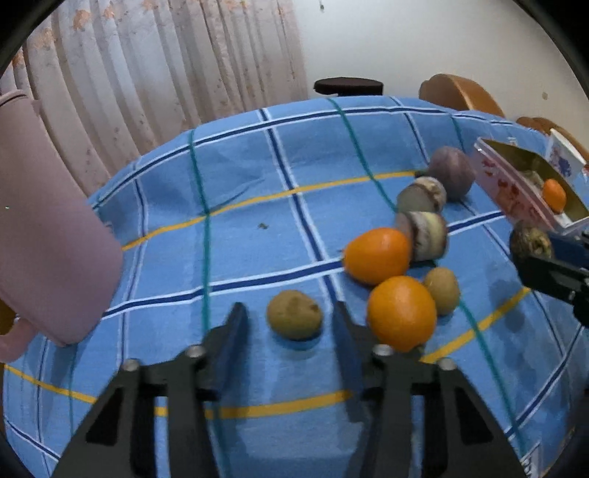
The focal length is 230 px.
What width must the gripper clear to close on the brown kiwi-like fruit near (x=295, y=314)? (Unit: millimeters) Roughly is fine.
29 mm
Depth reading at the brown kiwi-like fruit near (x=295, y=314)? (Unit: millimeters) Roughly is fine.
105 mm
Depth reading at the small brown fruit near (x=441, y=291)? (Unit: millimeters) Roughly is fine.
100 mm
